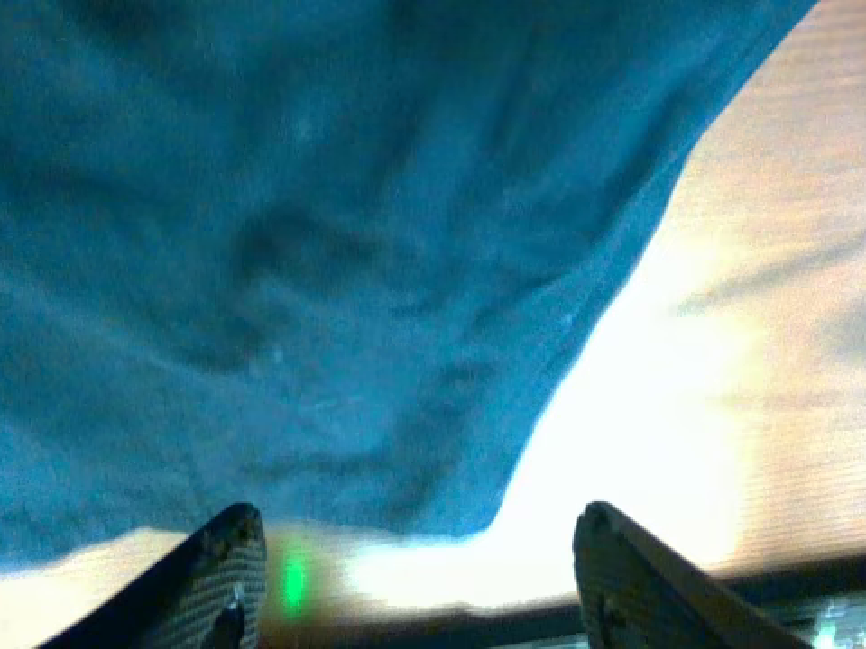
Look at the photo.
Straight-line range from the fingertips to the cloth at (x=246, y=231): 9 cm.
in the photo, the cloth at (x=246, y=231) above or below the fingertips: Above.
